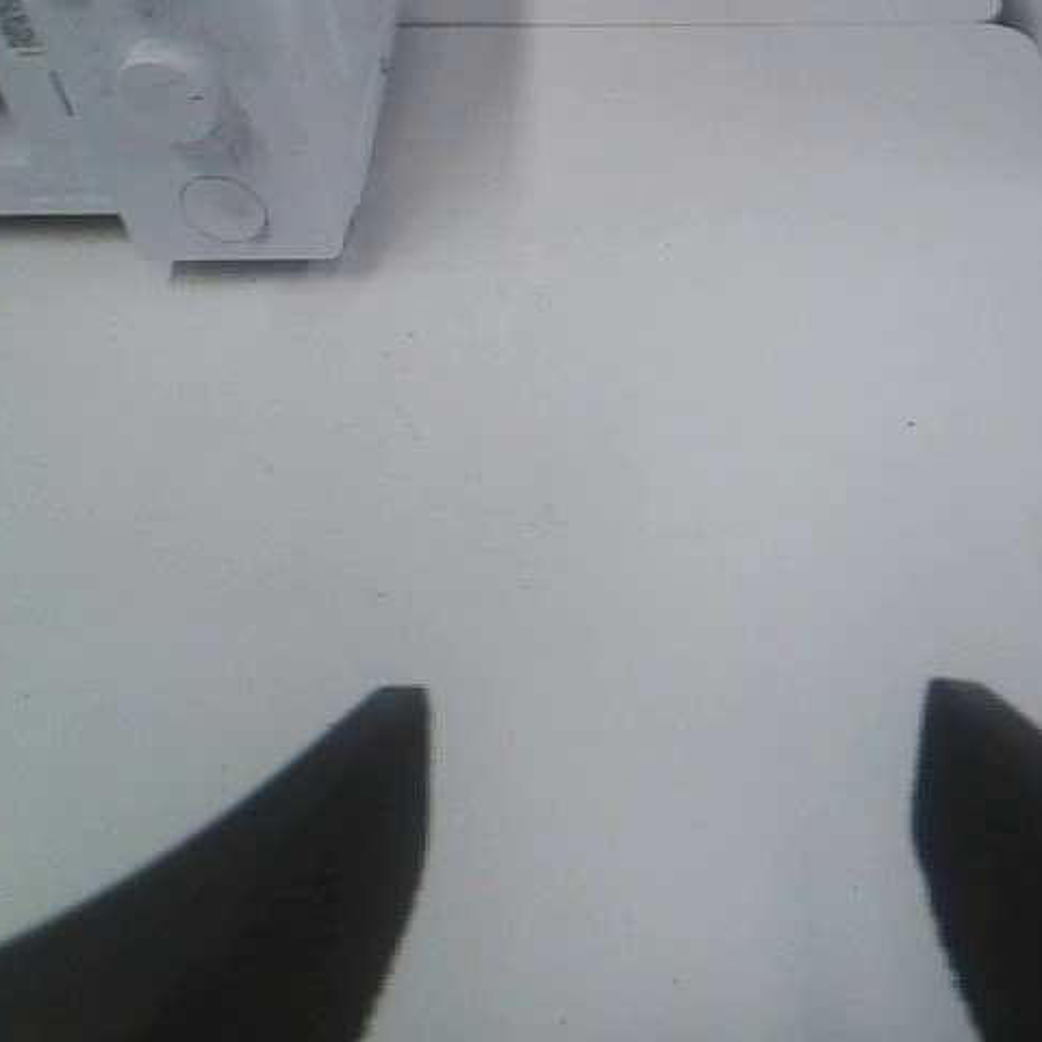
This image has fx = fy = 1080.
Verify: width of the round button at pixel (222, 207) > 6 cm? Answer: No.
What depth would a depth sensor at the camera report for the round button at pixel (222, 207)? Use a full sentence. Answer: By my estimate, the round button at pixel (222, 207) is 48.8 cm from the camera.
